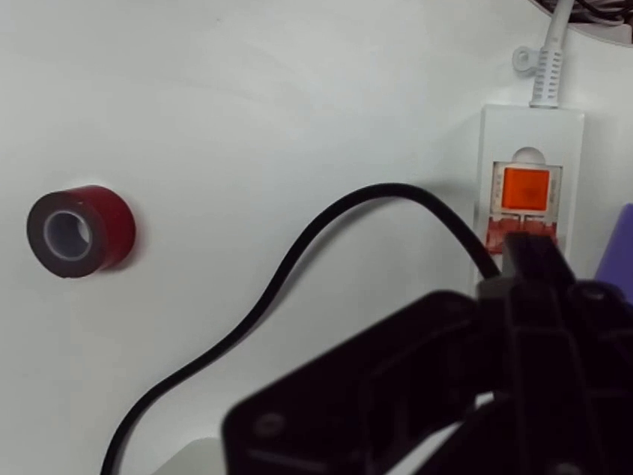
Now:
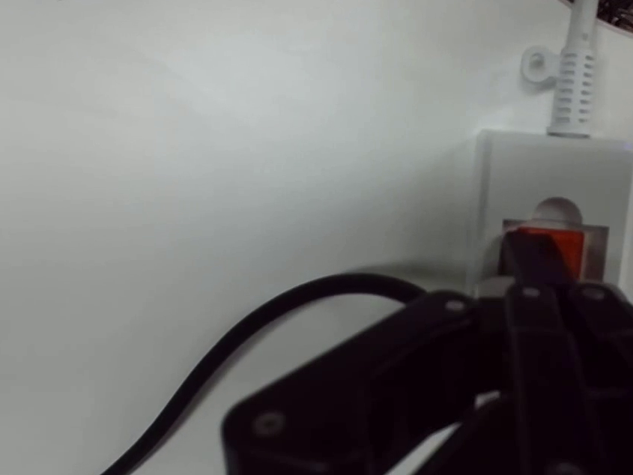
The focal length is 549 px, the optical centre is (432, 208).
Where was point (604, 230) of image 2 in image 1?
[560, 168]
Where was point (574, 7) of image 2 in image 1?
[553, 17]
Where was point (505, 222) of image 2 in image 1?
[494, 163]
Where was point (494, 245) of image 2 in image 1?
[487, 178]
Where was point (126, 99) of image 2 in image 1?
[253, 82]
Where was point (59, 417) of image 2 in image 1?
[205, 295]
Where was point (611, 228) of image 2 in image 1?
[565, 166]
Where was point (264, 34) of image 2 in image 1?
[342, 39]
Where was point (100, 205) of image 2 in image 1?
[234, 153]
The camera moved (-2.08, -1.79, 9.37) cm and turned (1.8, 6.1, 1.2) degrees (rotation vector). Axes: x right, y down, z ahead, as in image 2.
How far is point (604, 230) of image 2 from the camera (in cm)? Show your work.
Same point in image 1: (560, 168)
Lens distortion: small
Without the rotation = (560, 168) rotated by (-1.8, -6.1, -1.2) degrees = (499, 184)
Parallax in x = 499 - 604 = -105 px
Pixels from centre = 499 - 432 = 67 px
Depth = (focal length * move right - pixels from centre * move ahead) / parallax = (549 * (-2.08) - 67 * 9.37) / (-105) = (-1141.92 - 627.79) / (-105) = -1769.71 / (-105) = 16.9 cm
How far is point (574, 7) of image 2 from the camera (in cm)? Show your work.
Same point in image 1: (553, 17)
Lens distortion: small
Without the rotation = (553, 17) rotated by (-1.8, -6.1, -1.2) degrees = (488, 37)
Parallax in x = 488 - 574 = -86 px
Pixels from centre = 488 - 432 = 56 px
Depth = (focal length * move right - pixels from centre * move ahead) / parallax = (549 * (-2.08) - 56 * 9.37) / (-86) = (-1141.92 - 524.72) / (-86) = -1666.64 / (-86) = 19.4 cm
